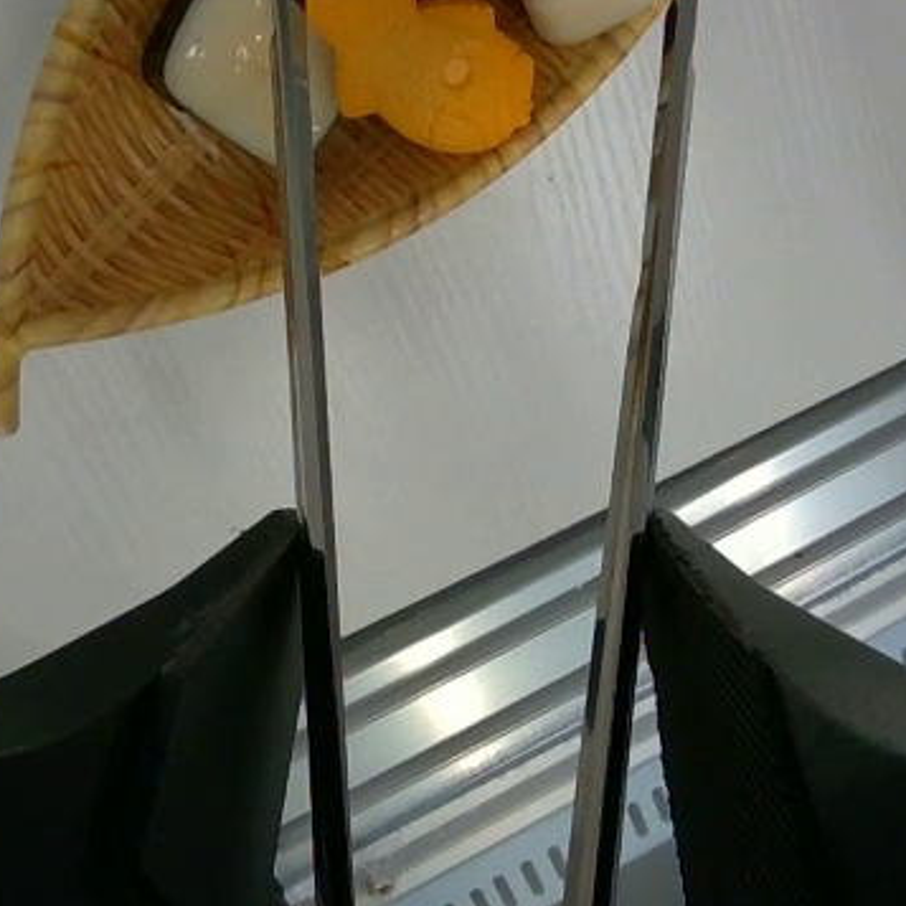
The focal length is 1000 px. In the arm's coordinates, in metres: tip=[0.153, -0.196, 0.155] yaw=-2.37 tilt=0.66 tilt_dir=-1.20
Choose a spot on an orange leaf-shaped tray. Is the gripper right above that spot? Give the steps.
Orange leaf-shaped tray: at (140, 222)
Where the gripper would land: (326, 341)
Error right in the image ≈ -0.047 m
Error up in the image ≈ 0.038 m
Image right, in the arm's axes = (cos(yaw), sin(yaw)) = (cos(-2.37), sin(-2.37)) = (-0.717, -0.697)
Image up, in the arm's axes = (-sin(yaw), cos(yaw)) = (0.697, -0.717)
Move = error right × image right + error up × image up = -0.047 × (-0.717, -0.697) + 0.038 × (0.697, -0.717) = (0.060, 0.006) m
Target = tip + move = (0.153, -0.196) + (0.060, 0.006) = (0.213, -0.190) m
Distance to move = √(0.060² + 0.006²) = 0.060 m
Lined up (within 0.02 m)? 0.060 ≥ 0.02, so no
